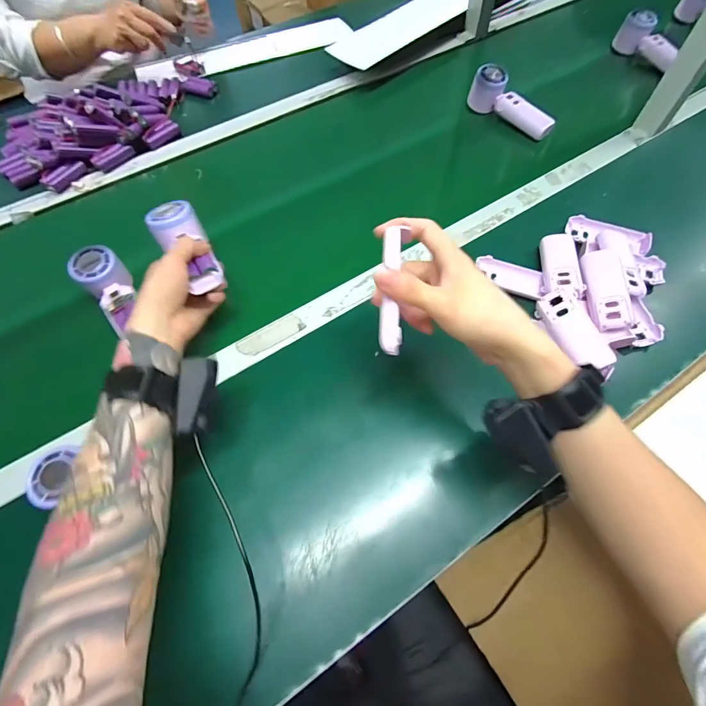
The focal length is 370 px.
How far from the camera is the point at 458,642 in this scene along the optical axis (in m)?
0.45

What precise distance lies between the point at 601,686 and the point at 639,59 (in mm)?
1000

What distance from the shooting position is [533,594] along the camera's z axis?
40.9 cm

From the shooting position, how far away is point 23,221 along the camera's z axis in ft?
1.92

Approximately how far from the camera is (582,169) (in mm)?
604

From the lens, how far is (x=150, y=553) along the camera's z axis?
11.03 inches

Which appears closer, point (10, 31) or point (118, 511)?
point (118, 511)

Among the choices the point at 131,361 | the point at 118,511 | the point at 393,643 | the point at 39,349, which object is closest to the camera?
the point at 118,511

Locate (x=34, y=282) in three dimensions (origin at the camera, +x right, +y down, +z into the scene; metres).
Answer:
(-0.504, -0.112, 0.589)

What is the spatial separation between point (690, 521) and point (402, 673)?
0.36m

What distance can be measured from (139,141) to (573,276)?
0.71 meters

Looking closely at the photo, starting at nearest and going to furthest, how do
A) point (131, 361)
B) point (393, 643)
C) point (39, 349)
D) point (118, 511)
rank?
point (118, 511) → point (131, 361) → point (393, 643) → point (39, 349)

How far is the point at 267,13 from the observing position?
3.928 ft

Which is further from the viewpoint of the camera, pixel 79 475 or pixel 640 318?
pixel 640 318

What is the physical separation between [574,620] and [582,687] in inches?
2.22

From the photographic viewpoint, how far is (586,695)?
362 millimetres

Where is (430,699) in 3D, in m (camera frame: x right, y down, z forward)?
(0.089, 0.400, 0.430)

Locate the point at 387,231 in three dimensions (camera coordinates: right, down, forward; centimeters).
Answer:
(2.9, -10.3, 31.5)

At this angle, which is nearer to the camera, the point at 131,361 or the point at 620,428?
the point at 620,428

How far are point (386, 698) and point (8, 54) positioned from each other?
3.800 feet

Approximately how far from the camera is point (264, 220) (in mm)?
639

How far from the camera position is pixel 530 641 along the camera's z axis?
0.40m

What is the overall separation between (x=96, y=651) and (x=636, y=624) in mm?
437
